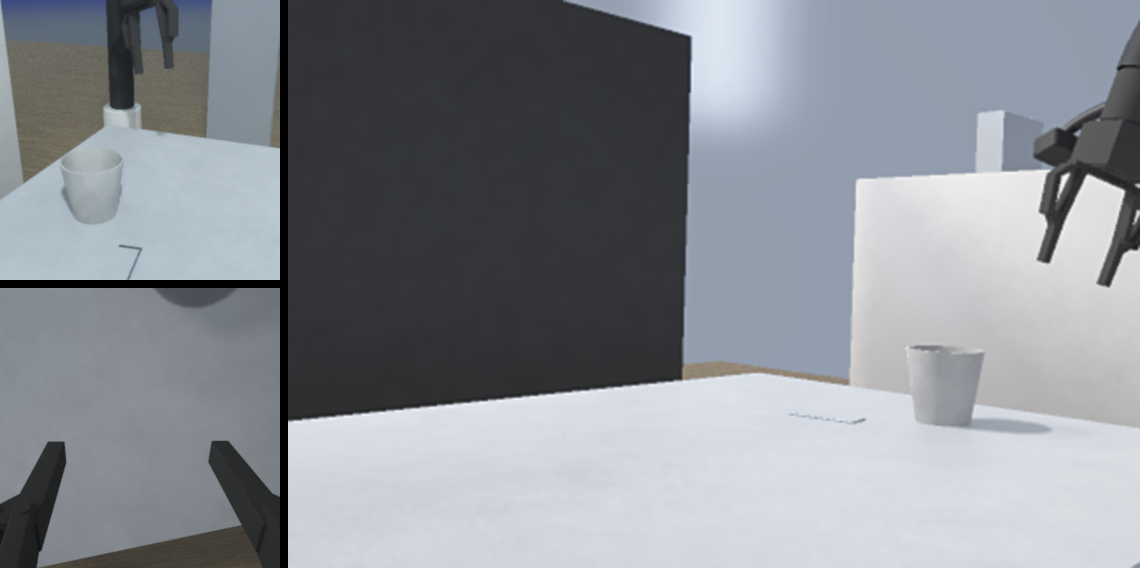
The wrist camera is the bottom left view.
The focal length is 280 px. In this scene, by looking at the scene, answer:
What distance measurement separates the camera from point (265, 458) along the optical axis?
1.005ft

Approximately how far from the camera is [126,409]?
31.9 cm

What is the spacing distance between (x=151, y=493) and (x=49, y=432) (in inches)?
5.81

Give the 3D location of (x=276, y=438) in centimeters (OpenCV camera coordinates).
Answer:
(13.4, 1.0, 29.7)

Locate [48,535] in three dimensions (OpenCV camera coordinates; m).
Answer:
(-0.135, 0.159, 0.413)

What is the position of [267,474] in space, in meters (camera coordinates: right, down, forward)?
(0.131, 0.048, 0.312)

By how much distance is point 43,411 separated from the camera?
13.49 inches

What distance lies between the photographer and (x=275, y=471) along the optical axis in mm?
309

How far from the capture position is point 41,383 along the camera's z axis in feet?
1.08

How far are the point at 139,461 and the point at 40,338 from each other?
0.600ft

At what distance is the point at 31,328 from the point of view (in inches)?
12.14

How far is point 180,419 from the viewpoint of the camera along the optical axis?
12.21 inches

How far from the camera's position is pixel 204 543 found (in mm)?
1149

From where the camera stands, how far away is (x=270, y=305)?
0.844 feet
